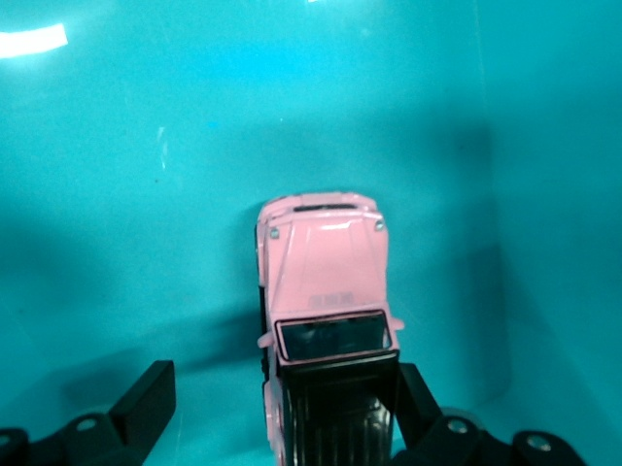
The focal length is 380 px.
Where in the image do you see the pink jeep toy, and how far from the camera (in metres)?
(325, 320), 0.142 metres

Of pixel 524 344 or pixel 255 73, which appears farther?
pixel 524 344

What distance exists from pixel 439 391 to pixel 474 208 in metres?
0.110

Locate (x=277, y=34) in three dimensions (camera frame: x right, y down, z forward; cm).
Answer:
(-1.5, -8.2, 15.3)

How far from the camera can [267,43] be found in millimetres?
153

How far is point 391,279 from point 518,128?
9.2 cm

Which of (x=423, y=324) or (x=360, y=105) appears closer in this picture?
(x=360, y=105)

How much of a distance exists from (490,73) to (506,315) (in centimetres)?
12.8

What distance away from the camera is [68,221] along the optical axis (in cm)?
15.2

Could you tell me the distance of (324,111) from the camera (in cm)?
16.5

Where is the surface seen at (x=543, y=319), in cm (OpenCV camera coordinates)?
(11.3, 4.2, 18.3)

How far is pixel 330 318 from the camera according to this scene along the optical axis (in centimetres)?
14.2

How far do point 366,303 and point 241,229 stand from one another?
0.064 m

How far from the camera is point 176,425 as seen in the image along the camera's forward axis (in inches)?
7.35

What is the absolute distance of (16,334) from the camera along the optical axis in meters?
0.158

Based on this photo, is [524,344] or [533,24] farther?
[524,344]

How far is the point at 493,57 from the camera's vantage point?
0.556 feet

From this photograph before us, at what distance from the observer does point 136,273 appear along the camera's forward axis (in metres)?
0.164
